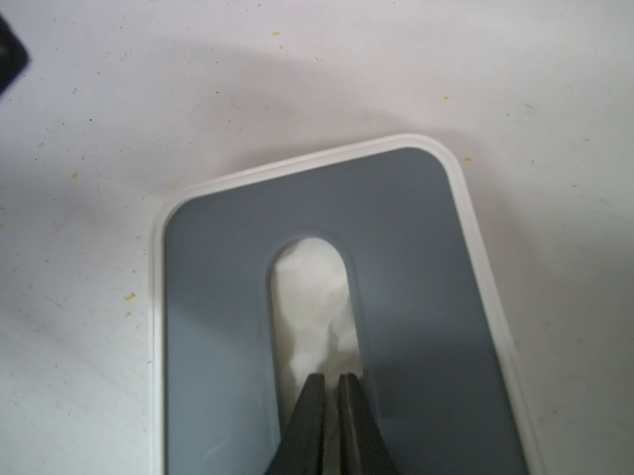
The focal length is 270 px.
Okay, the point at column 18, row 19 versus the point at column 369, row 99: which one's closer to the camera? Answer: That would be the point at column 369, row 99.
If you stretched a string from the point at column 122, row 30 straight to the point at column 151, row 81, how long would it be? In m, please. Answer: It's about 0.062 meters.
Depth of the point at column 151, row 81 from the viewer? In m, please. Answer: The depth is 0.210 meters.
Find the depth of the point at column 535, row 136. In m, please. Answer: 0.149 meters or so.
I'm trying to figure out if the point at column 122, row 30 or the point at column 580, row 214 is closer to the camera. Which? Answer: The point at column 580, row 214.
What is the distance between the camera and the point at column 624, row 61? In m, please. Answer: Around 0.149 meters.
How far apart, point to point, are the point at column 624, row 61 and the point at column 18, row 19? In m, please. Answer: Somewhere around 0.476 meters.
